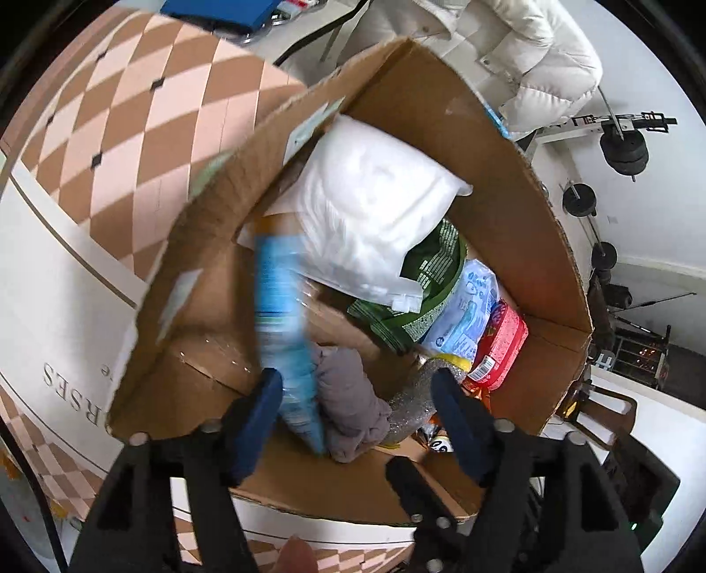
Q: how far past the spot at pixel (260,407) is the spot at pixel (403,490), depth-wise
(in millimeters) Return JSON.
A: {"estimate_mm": 22}
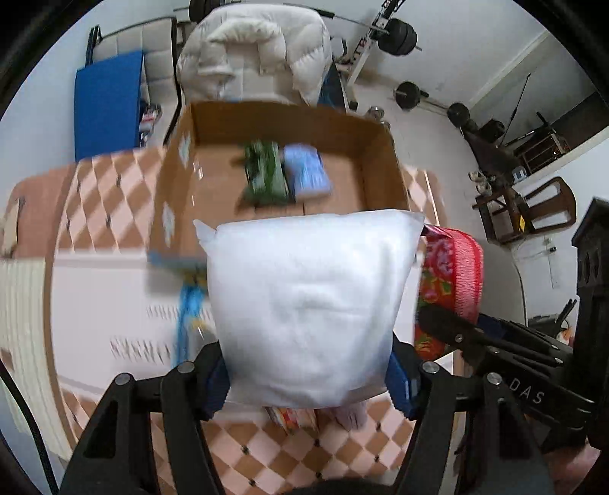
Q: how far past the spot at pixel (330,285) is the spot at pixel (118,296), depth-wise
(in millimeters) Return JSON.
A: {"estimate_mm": 190}
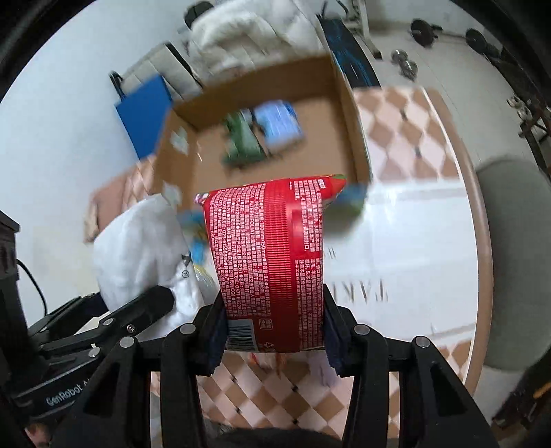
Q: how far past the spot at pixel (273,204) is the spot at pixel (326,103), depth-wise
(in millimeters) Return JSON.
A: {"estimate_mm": 243}
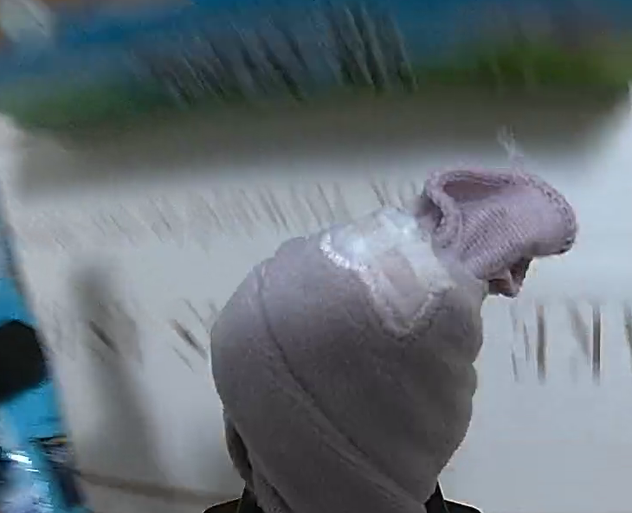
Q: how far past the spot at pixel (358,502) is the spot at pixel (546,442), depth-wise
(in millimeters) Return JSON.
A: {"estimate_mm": 131}
